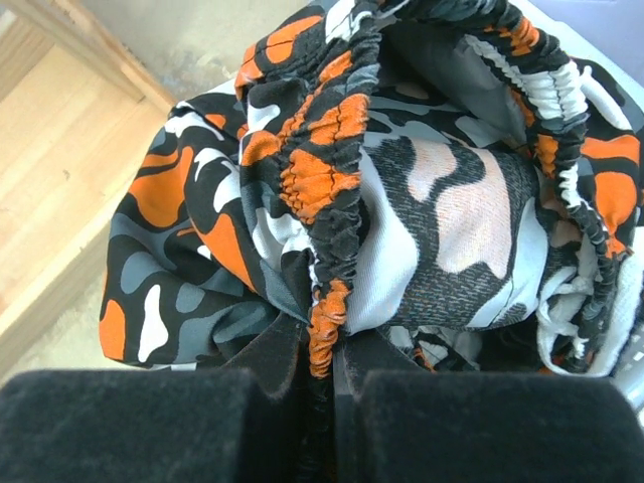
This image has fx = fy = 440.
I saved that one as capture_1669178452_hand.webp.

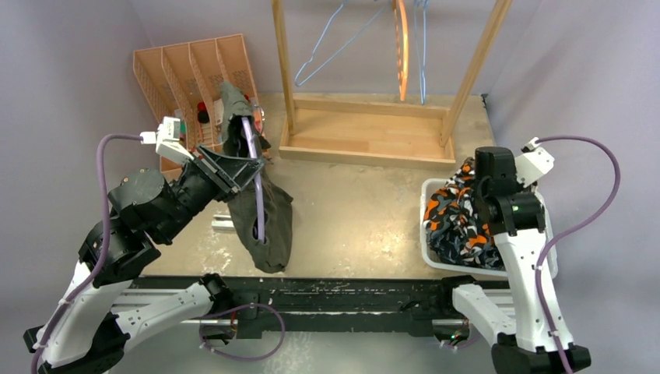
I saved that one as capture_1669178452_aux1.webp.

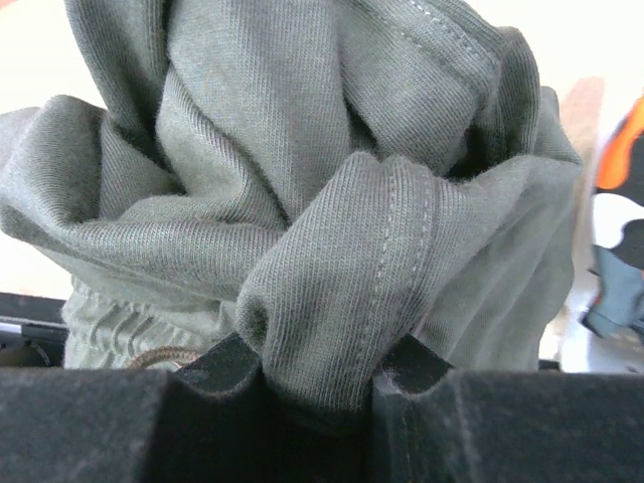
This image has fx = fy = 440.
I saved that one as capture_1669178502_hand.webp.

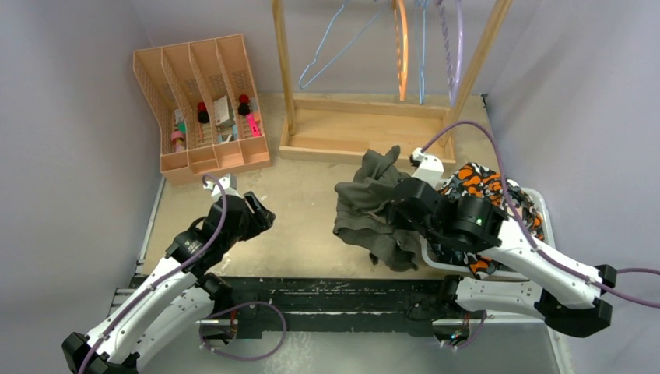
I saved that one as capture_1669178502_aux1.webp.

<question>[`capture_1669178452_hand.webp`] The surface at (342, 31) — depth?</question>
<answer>From the lens, the surface at (342, 31) is about 0.088 m away.</answer>
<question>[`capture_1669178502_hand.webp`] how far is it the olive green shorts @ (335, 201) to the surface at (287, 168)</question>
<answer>A string stretched from the olive green shorts @ (335, 201) to the surface at (287, 168) would measure 0.027 m.</answer>
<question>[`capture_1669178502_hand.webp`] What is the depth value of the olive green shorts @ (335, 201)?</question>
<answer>The olive green shorts @ (335, 201) lie at roughly 0.085 m from the camera.</answer>
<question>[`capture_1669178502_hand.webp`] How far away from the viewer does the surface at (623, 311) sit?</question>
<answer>The camera's distance to the surface at (623, 311) comes out to 0.207 m.</answer>
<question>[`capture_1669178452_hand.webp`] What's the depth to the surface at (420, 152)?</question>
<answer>The surface at (420, 152) is at a depth of 0.114 m.</answer>
